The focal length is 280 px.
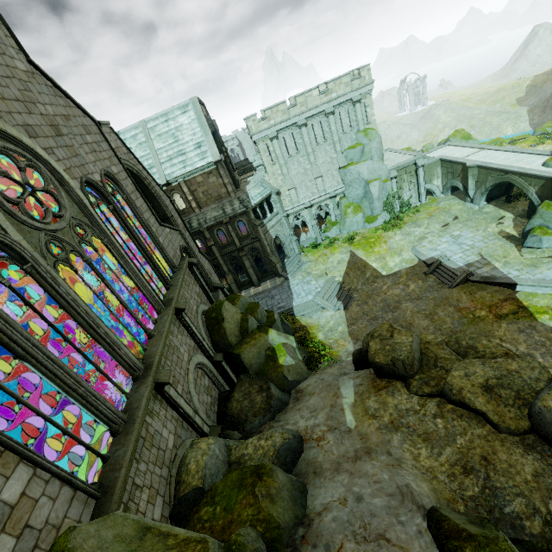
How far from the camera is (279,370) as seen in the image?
16859mm

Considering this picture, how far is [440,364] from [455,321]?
39.2ft

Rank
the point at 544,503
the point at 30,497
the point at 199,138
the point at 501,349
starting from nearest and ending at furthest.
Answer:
the point at 30,497 < the point at 544,503 < the point at 501,349 < the point at 199,138

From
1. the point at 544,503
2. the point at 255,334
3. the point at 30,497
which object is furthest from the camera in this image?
the point at 255,334

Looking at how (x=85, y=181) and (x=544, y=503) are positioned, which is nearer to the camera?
(x=544, y=503)

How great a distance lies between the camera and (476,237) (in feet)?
89.0

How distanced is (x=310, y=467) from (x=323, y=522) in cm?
299

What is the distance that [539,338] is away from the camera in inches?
730

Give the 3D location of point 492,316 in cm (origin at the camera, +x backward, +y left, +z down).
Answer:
(-2075, -1624, 308)

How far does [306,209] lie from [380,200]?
28.7 feet

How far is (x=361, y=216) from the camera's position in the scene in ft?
110

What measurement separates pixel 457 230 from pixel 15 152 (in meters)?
34.2

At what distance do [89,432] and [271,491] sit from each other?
1824 cm

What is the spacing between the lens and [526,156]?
26.7m

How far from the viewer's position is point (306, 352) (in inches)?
852

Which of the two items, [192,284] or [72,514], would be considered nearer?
[72,514]

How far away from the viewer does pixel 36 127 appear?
35.1ft

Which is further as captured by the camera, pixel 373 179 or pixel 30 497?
pixel 373 179

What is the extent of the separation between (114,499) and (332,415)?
28.3 feet

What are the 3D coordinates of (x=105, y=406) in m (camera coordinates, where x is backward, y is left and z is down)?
(-8.55, 5.28, 4.05)

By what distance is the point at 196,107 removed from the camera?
28.4 metres

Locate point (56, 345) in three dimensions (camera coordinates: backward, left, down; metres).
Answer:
(-17.88, 14.22, 4.50)

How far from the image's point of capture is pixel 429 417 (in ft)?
35.1
